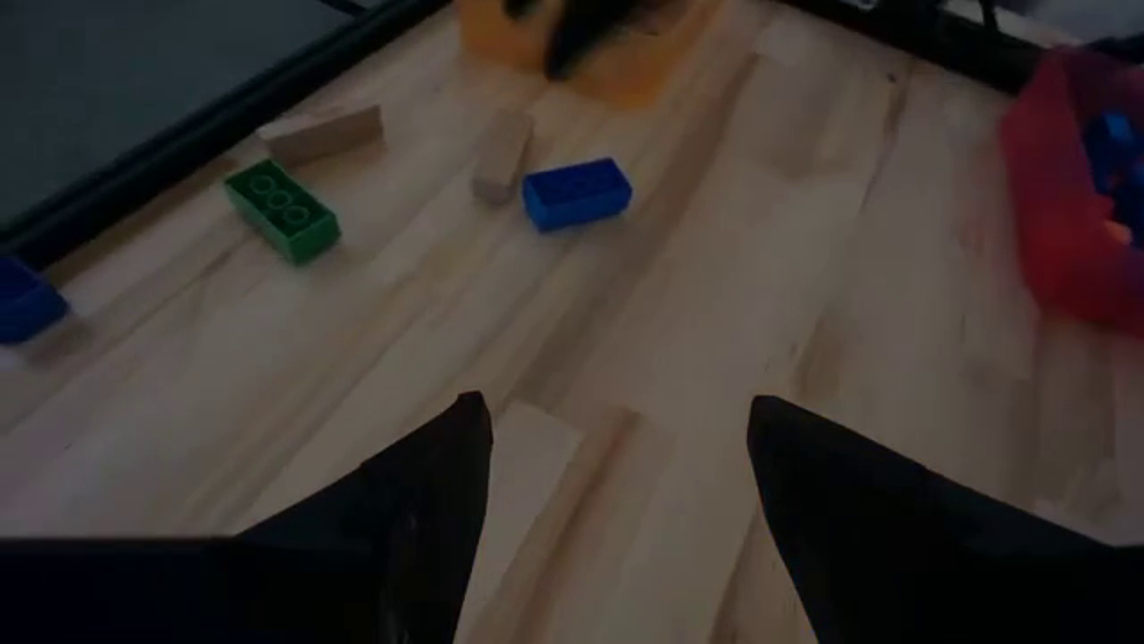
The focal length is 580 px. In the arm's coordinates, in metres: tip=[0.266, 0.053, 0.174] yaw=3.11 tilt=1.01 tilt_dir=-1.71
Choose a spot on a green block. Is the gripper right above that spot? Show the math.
Green block: at (283, 211)
Where the gripper would land: (534, 618)
Gap right in the image ≈ -0.155 m
Gap up in the image ≈ 0.199 m
Image right, in the arm's axes = (cos(yaw), sin(yaw)) = (cos(3.11), sin(3.11)) = (-1.000, 0.032)
Image up, in the arm's axes = (-sin(yaw), cos(yaw)) = (-0.032, -1.000)
Move = gap right × image right + gap up × image up = -0.155 × (-1.000, 0.032) + 0.199 × (-0.032, -1.000) = (0.149, -0.204) m
Goal = tip + move = (0.266, 0.053) + (0.149, -0.204) = (0.415, -0.151) m
Distance to move = √(0.149² + (-0.204)²) = 0.253 m
Lined up (within 0.02 m)? 0.253 ≥ 0.02, so no
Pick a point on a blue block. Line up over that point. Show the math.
Blue block: at (576, 190)
Where the gripper would land: (534, 618)
Gap right in the image ≈ 0.012 m
Gap up in the image ≈ 0.236 m
Image right, in the arm's axes = (cos(yaw), sin(yaw)) = (cos(3.11), sin(3.11)) = (-1.000, 0.032)
Image up, in the arm's axes = (-sin(yaw), cos(yaw)) = (-0.032, -1.000)
Move = gap right × image right + gap up × image up = 0.012 × (-1.000, 0.032) + 0.236 × (-0.032, -1.000) = (-0.020, -0.236) m
Goal = tip + move = (0.266, 0.053) + (-0.020, -0.236) = (0.246, -0.183) m
Distance to move = √((-0.020)² + (-0.236)²) = 0.237 m
Already lined up (within 0.02 m)? 0.237 ≥ 0.02, so no
